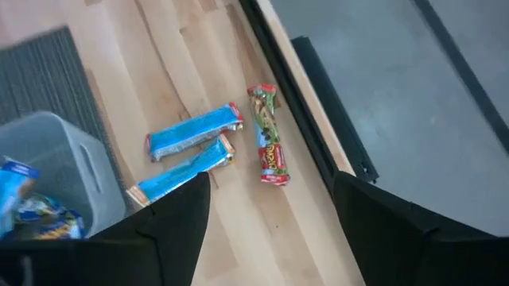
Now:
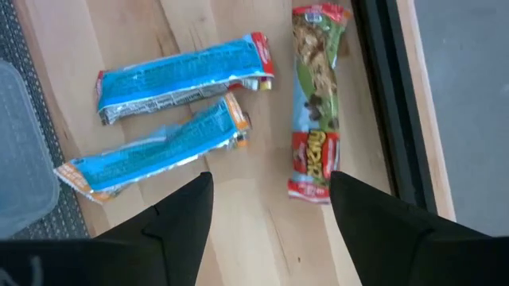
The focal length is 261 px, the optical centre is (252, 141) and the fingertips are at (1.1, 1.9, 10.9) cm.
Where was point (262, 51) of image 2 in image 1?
[235, 110]
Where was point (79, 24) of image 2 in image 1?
[133, 111]
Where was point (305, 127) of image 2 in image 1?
[263, 145]
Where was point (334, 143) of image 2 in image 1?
[279, 149]
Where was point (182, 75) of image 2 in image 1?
[196, 128]
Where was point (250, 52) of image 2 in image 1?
[229, 111]
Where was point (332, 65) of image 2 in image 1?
[271, 112]
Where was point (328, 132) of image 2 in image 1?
[275, 144]
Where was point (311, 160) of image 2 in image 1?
[269, 160]
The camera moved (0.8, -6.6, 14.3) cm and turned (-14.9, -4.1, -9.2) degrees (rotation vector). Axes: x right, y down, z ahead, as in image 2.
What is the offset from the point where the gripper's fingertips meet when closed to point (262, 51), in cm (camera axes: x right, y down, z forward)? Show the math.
Match in image 1: (235, 110)
Lens distortion: small
Corrected for the turn = (235, 110) rotated by (14.9, 4.1, 9.2) degrees = (264, 37)
Shift in y = 37 - 51 = -14 px
Pixels from centre = 37 - 141 = -104 px
Depth = (focal length × move down - pixels from centre × move ahead) / shift = (261 × (-6.6) - (-104) × 14.3) / (-14) = (-1722.6 - (-1487.2)) / (-14) = -235.4 / (-14) = 16.8 cm
Right of the camera = (x - centre x) × depth / focal length = (262 - 252) × 16.8 / 261 = 0.6 cm
Down from the camera = (y - centre y) × depth / focal length = (51 - 141) × 16.8 / 261 = -5.8 cm
From the fingertips = (right, down, depth) - fingertips = (0.6, -5.8, 16.8) - (1.1, 1.9, 10.9) = (-0.5, -7.7, 5.9) cm
Between the fingers? no
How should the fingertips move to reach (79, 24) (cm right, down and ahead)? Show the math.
Match in image 1: (133, 111)
Lens distortion: small
Corrected for the turn = (133, 111) rotated by (14.9, 4.1, 9.2) degrees = (159, 22)
Shift in x = 159 - 79 = 80 px
Pixels from centre = 159 - 252 = -93 px
Depth = (focal length × move right - pixels from centre × move ahead) / shift = (261 × 0.8 - (-93) × 14.3) / 80 = (208.8 - (-1329.9)) / 80 = 1538.7 / 80 = 19.2 cm
Right of the camera ≈ -13.0 cm
Down from the camera ≈ -8.8 cm
From the fingertips = (right, down, depth) - fingertips = (-13.0, -8.8, 19.2) - (1.1, 1.9, 10.9) = (-14.1, -10.7, 8.3) cm
Between the fingers? no
